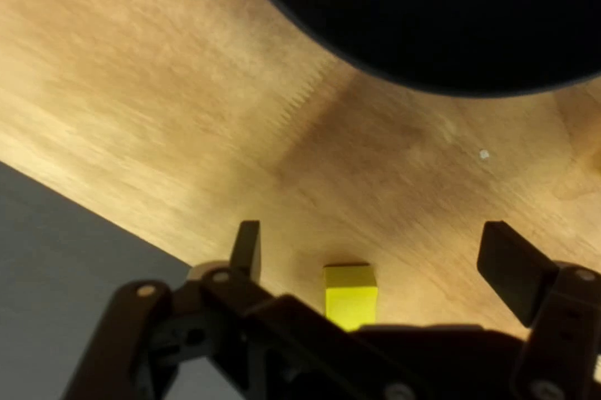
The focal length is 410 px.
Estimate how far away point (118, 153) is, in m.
0.197
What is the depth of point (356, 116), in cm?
19.0
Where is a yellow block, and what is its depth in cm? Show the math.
Location: (351, 302)
Edge pixels: (324, 298), (377, 296)
Span in the image = √((377 - 324)² + (298 - 296)²) = 53 px
Real span ≈ 2.8 cm
Depth = focal length × real span / span in the image = 410 × 2.8 / 53 = 21.7 cm
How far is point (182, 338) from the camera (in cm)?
11.2
